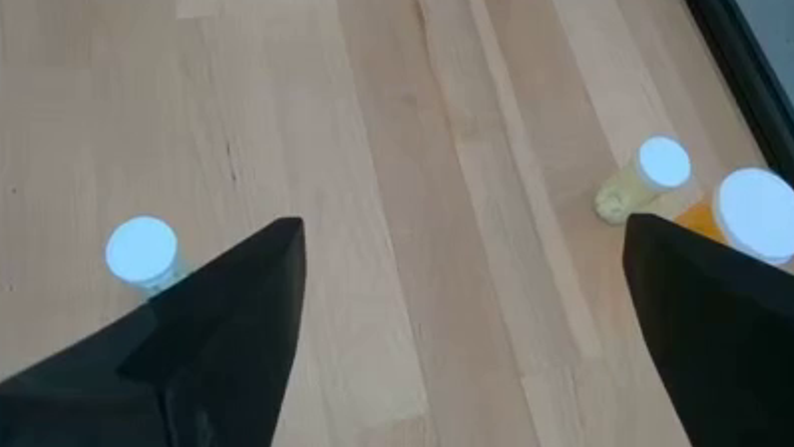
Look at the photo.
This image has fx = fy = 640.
left or right to line up w/ the small pale bottle at (144,266)? -> Confirmed: left.
depth of the small pale bottle at (144,266)
A rough figure will do. -> 25 cm or so.
